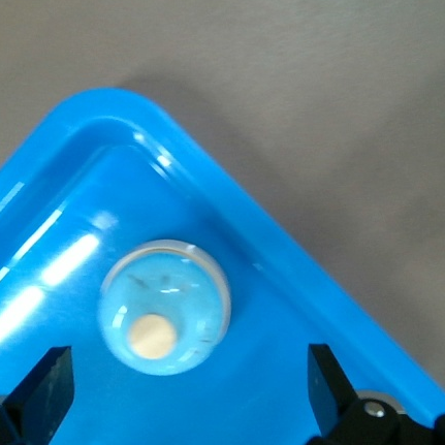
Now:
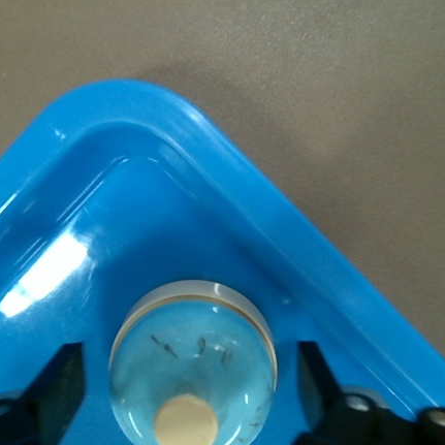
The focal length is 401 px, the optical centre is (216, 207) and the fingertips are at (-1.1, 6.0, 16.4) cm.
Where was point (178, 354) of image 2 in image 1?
[150, 287]
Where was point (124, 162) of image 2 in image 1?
[112, 149]
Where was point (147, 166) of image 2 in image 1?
[129, 152]
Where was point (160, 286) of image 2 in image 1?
[143, 243]
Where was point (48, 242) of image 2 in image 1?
[54, 211]
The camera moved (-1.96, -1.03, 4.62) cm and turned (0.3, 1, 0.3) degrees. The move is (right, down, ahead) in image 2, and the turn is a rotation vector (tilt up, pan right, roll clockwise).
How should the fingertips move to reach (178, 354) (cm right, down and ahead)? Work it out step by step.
Same point in image 1: (150, 287)
Lens distortion: small
Without the rotation = (150, 287) rotated by (-0.3, -1, -0.3) degrees = (143, 290)
Parallax in y = 290 - 354 = -64 px
Pixels from centre = 290 - 207 = 83 px
Depth = (focal length * move down - pixels from centre * move ahead) / parallax = (401 * (-1.03) - 83 * 4.62) / (-64) = (-413.03 - 383.46) / (-64) = -796.49 / (-64) = 12.4 cm
Right of the camera = (x - centre x) * depth / focal length = (178 - 216) * 12.4 / 401 = -1.2 cm
Down from the camera = (y - centre y) * depth / focal length = (354 - 207) * 12.4 / 401 = 4.5 cm
From the fingertips = (right, down, depth) - fingertips = (-1.2, 4.5, 12.4) - (-1.1, 6.0, 16.4) = (-0.1, -1.5, -4.0) cm
Between the fingers? no
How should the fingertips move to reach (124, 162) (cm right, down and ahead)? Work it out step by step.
Same point in image 1: (112, 149)
Lens distortion: small
Without the rotation = (112, 149) rotated by (-0.3, -1, -0.3) degrees = (104, 151)
Parallax in x = 104 - 124 = -20 px
Pixels from centre = 104 - 216 = -112 px
Depth = (focal length * move right - pixels from centre * move ahead) / parallax = (401 * (-1.96) - (-112) * 4.62) / (-20) = (-785.96 - (-517.44)) / (-20) = -268.52 / (-20) = 13.4 cm
Right of the camera = (x - centre x) * depth / focal length = (124 - 216) * 13.4 / 401 = -3.1 cm
Down from the camera = (y - centre y) * depth / focal length = (162 - 207) * 13.4 / 401 = -1.5 cm
From the fingertips = (right, down, depth) - fingertips = (-3.1, -1.5, 13.4) - (-1.1, 6.0, 16.4) = (-2.0, -7.5, -3.0) cm
Between the fingers? no
